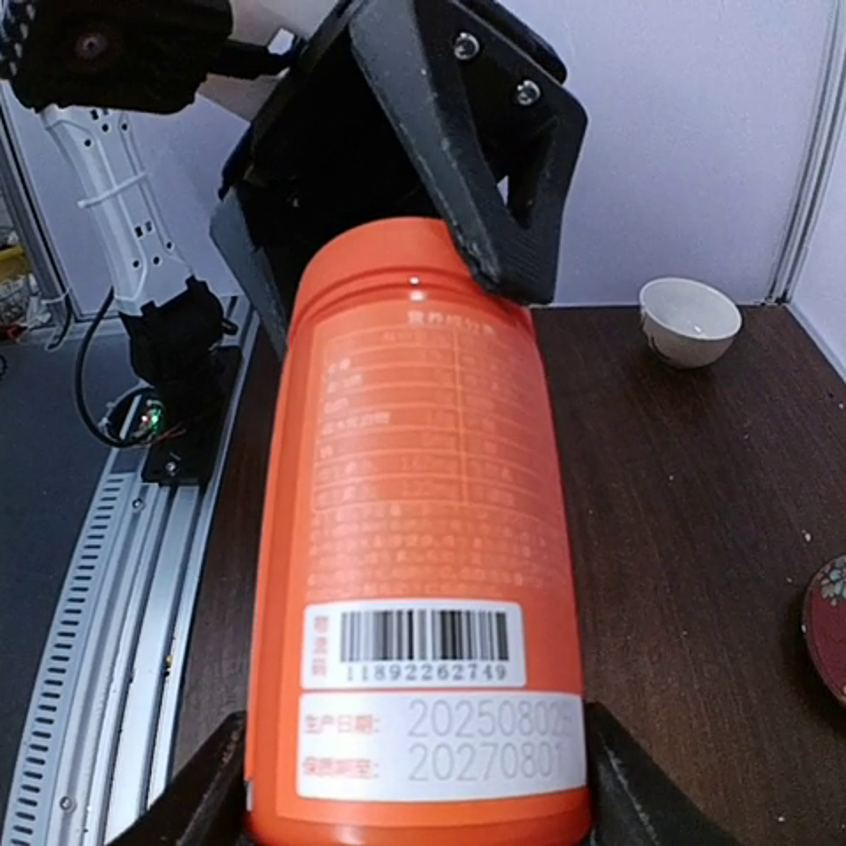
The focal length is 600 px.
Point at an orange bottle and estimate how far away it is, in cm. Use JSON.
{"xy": [416, 674], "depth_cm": 6.4}
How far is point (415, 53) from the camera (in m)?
0.11
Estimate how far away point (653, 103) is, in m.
0.59
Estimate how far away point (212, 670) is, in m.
0.40
